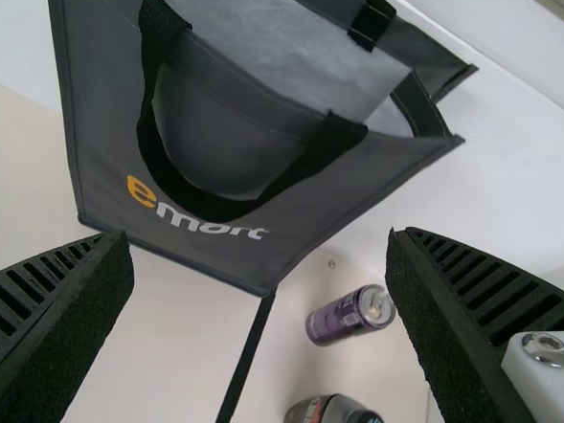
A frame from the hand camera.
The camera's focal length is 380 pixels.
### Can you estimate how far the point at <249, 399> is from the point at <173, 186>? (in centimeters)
33.9 centimeters.

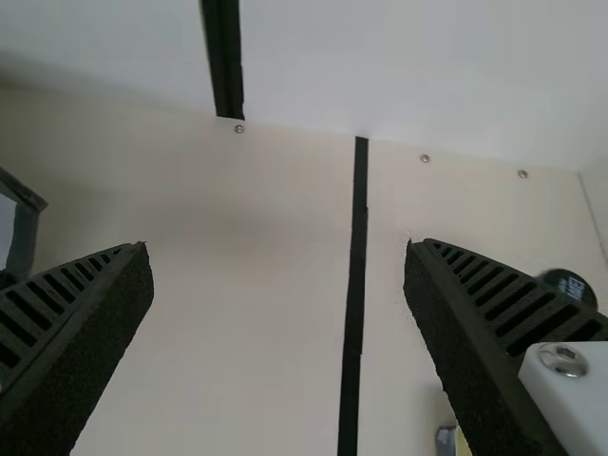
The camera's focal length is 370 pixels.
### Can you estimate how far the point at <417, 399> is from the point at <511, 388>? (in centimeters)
33.5 centimeters.

